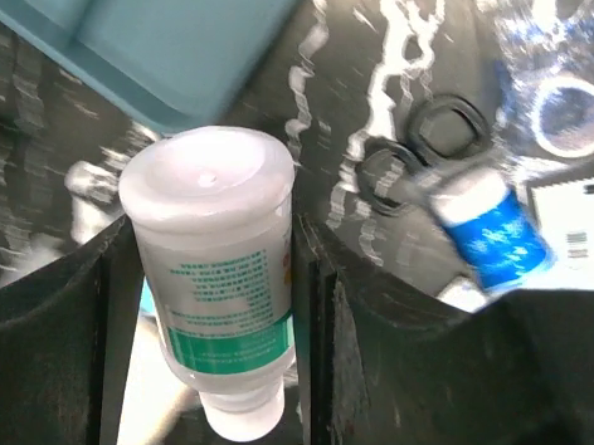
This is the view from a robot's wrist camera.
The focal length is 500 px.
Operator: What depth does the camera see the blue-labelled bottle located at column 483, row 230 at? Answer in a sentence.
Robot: The camera's distance to the blue-labelled bottle located at column 483, row 230 comes out to 190 millimetres.
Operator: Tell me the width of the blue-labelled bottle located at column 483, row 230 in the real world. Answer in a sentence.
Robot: To grasp the blue-labelled bottle located at column 483, row 230, the gripper must open about 30 millimetres.
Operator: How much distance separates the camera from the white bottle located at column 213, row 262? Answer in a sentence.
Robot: The range from the camera to the white bottle located at column 213, row 262 is 118 millimetres.
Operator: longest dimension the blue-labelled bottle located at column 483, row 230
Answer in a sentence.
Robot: The longest visible dimension of the blue-labelled bottle located at column 483, row 230 is 45 millimetres.
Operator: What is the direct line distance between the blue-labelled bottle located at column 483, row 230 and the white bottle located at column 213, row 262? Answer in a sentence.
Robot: The distance from the blue-labelled bottle located at column 483, row 230 to the white bottle located at column 213, row 262 is 123 millimetres.
